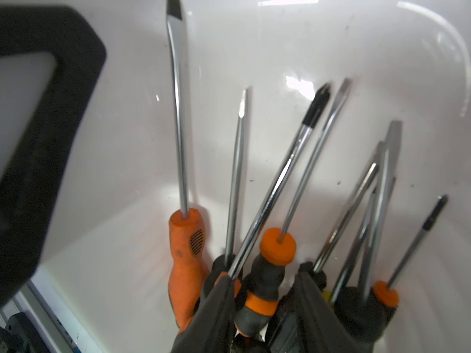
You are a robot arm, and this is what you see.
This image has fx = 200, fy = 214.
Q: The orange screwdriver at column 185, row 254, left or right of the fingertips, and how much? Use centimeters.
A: Left by 4.8 centimetres
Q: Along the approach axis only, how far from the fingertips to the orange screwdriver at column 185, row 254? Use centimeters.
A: 2.5 centimetres
